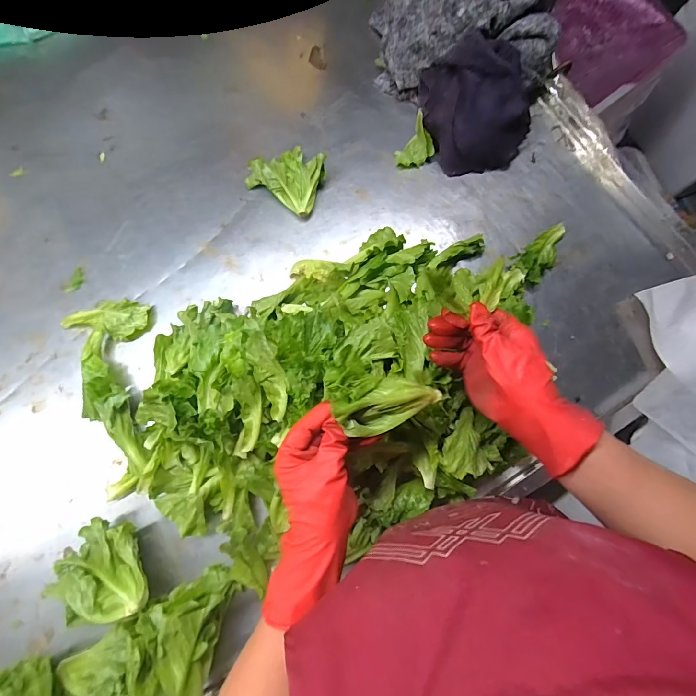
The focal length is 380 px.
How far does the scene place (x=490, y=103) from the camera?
499mm

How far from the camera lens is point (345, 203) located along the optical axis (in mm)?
555

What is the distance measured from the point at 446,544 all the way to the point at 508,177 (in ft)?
1.684

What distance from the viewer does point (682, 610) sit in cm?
19.3

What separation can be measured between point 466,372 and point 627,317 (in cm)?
29.1

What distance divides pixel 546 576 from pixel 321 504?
0.162 meters

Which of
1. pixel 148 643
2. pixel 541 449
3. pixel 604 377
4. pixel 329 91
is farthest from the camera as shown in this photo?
pixel 329 91

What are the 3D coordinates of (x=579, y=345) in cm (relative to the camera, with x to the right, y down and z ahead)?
(30.5, -0.3, 50.3)

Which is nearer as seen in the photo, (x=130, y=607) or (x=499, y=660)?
(x=499, y=660)

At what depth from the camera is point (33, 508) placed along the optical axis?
0.463 metres

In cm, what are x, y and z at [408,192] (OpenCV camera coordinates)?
(8.8, -22.8, 56.0)

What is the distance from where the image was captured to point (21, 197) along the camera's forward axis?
0.570 meters

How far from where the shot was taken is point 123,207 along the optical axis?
565 mm

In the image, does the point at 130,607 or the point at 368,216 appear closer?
the point at 130,607

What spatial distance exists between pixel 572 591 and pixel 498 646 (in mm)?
51

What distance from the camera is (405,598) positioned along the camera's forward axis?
23.6 cm

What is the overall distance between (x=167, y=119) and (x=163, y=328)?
13.23 inches

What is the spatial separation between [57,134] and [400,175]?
0.538m

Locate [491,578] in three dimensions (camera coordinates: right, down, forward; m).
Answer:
(0.085, 0.138, 0.228)

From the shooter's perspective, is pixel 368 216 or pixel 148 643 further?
pixel 368 216

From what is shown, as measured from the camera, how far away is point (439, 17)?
52.2cm

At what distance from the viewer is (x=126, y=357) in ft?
1.661

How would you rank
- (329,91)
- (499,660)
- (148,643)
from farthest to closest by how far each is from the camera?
(329,91) → (148,643) → (499,660)
